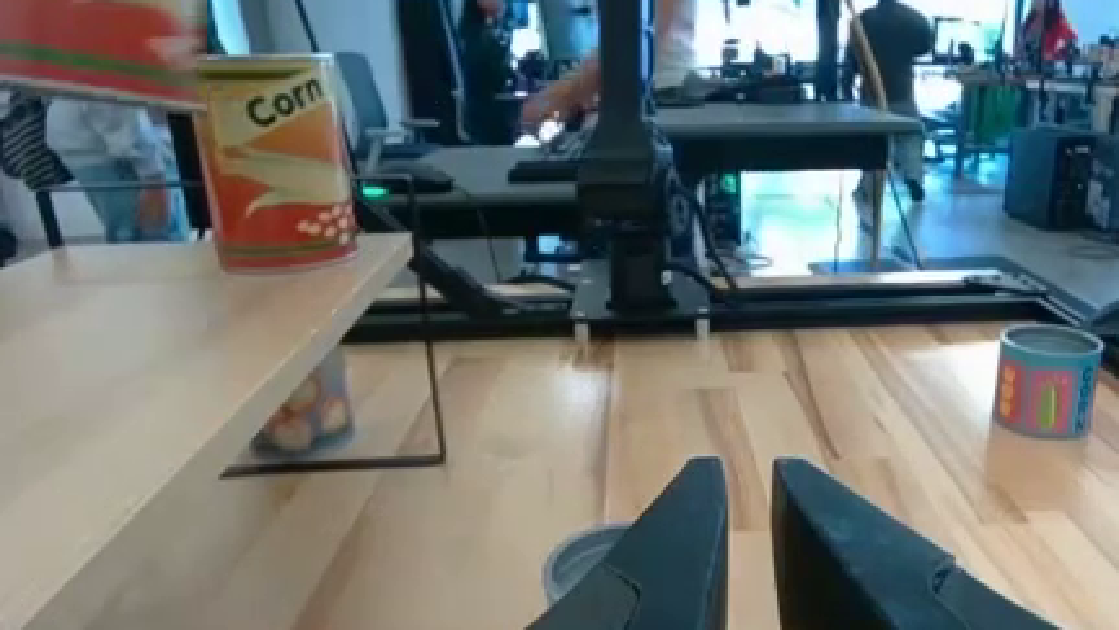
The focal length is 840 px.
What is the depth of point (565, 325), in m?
0.770
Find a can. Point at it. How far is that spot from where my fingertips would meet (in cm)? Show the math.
Where the fingertips would meet: pixel (764, 485), depth ≈ 10.9 cm
Can: pixel (273, 130), depth ≈ 38.3 cm
Forward = object depth - fingertip depth = 38.3 - 10.9 = 27.4 cm
Right of the fingertips ≈ -19.9 cm
Down from the fingertips ≈ -11.6 cm
Total distance = √(forward² + right² + down²) = √(27.4² + (-19.9)² + (-11.6)²) = 35.8 cm
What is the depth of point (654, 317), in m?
0.753
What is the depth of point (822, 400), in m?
0.615
